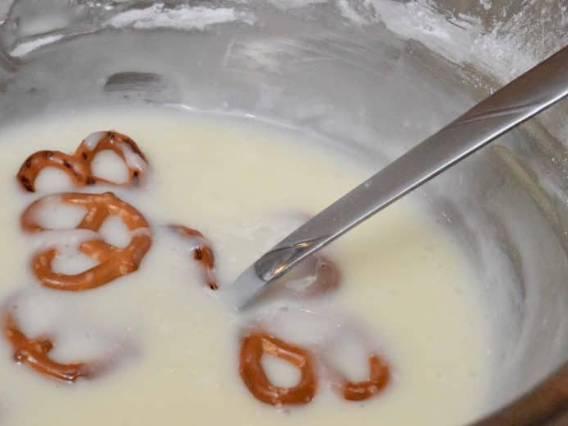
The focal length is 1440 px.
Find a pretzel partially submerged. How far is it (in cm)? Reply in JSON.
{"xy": [307, 372], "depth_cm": 42.8}
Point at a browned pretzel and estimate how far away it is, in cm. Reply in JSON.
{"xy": [85, 161], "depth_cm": 49.4}
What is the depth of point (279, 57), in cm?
53.3
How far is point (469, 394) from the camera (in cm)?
44.0
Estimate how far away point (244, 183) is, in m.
0.502
